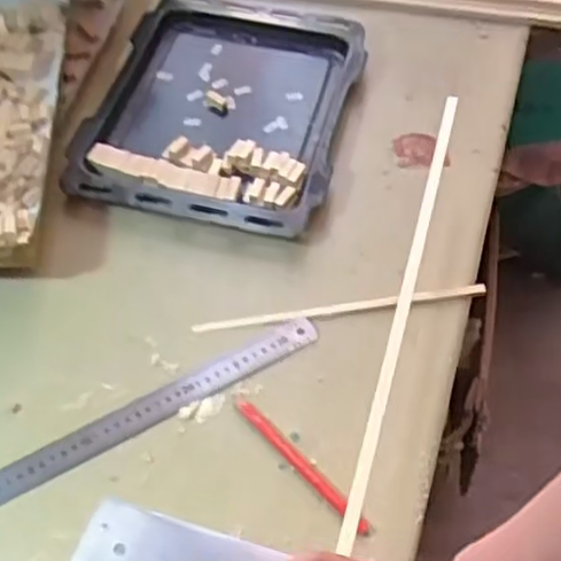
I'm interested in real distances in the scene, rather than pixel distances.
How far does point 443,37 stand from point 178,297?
523 mm

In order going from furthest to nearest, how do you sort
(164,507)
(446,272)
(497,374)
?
(497,374)
(446,272)
(164,507)

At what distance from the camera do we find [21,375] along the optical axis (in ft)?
2.36

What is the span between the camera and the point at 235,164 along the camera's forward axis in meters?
0.86

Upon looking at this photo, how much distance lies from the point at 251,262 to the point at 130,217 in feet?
0.45

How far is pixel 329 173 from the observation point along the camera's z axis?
0.85 m

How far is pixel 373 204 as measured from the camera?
0.85 meters

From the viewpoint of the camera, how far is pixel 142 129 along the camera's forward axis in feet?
3.03

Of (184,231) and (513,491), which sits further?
(513,491)

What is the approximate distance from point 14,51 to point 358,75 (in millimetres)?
393

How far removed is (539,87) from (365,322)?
89.8 cm

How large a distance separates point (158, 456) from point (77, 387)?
0.11 metres

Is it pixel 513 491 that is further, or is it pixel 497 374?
pixel 497 374

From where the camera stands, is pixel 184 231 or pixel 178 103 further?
pixel 178 103

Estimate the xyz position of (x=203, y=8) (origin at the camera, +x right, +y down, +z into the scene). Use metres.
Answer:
(-0.095, -0.336, 1.017)

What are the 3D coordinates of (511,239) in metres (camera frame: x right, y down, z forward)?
(0.474, -0.084, 1.630)

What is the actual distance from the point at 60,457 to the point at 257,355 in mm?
197

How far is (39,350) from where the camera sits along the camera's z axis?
2.426ft

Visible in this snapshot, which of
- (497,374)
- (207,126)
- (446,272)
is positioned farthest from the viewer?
(497,374)

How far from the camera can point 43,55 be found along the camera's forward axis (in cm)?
91.8

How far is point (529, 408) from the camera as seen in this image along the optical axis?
1.51m

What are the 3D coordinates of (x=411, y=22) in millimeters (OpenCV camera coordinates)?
(168, -329, 1041)

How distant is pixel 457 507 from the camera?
134.0 centimetres
